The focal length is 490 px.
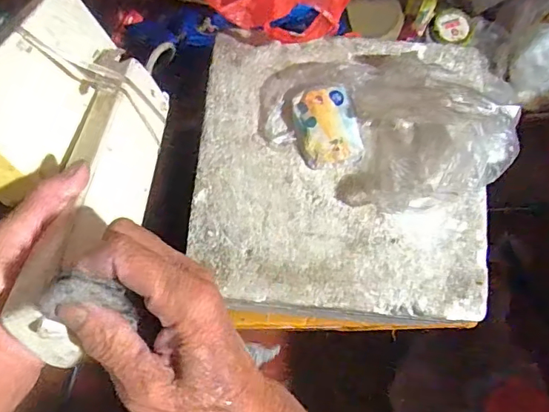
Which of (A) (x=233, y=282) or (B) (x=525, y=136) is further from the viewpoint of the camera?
(B) (x=525, y=136)

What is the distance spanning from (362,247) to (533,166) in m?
0.506

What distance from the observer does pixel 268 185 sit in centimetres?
47.9

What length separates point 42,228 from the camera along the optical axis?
27.0 cm

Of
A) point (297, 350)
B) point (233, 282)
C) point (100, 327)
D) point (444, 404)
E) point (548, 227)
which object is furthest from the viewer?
point (297, 350)

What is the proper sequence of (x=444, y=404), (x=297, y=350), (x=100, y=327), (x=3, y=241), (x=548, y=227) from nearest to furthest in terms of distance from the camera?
(x=100, y=327), (x=3, y=241), (x=548, y=227), (x=444, y=404), (x=297, y=350)

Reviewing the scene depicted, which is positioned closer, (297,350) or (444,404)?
(444,404)

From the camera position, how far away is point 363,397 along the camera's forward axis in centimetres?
112.2

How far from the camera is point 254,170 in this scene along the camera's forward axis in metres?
0.483

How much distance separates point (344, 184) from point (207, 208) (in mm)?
136

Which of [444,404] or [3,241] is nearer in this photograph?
[3,241]

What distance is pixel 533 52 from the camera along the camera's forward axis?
0.741 m

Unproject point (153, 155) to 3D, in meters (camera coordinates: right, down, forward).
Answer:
(-0.092, -0.039, 0.374)

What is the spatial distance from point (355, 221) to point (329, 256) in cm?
4.3

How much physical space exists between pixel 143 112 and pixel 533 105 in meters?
0.707

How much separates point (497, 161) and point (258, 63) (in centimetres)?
25.3

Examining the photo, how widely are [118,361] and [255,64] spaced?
367 millimetres

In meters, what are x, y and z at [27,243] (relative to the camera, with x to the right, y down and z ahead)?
(-0.132, 0.020, 0.262)

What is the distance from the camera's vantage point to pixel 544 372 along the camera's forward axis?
2.486ft

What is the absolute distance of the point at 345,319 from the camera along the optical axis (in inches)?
28.22

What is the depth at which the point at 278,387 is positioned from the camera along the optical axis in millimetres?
261

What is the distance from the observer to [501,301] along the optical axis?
2.792ft

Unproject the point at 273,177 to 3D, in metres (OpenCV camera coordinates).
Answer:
(-0.001, -0.028, 0.482)
